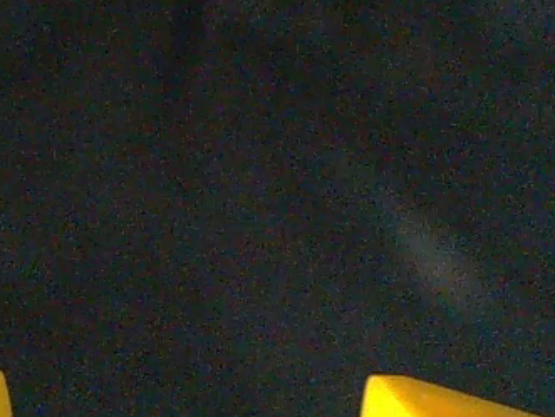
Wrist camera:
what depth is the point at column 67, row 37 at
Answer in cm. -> 13.3
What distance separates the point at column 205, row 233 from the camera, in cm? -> 14.8
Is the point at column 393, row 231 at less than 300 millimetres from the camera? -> Yes
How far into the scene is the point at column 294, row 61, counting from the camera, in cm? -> 14.7
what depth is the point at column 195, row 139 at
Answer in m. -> 0.144
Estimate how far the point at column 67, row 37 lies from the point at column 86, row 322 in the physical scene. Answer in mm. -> 63
